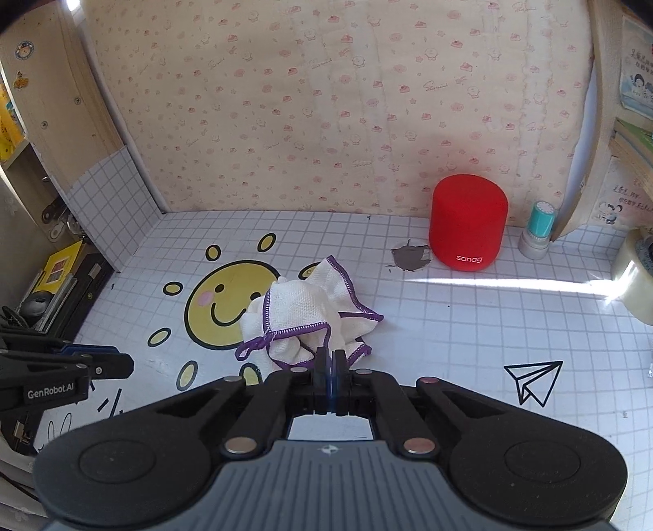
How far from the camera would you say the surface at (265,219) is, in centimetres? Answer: about 39.8cm
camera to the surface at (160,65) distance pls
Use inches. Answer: about 9.5in
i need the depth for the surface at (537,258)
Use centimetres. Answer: about 27.9cm
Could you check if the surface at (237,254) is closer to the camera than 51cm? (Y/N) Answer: Y
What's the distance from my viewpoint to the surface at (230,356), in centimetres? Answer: about 27.2cm
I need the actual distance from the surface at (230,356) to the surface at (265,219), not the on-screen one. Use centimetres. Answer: about 20.0cm
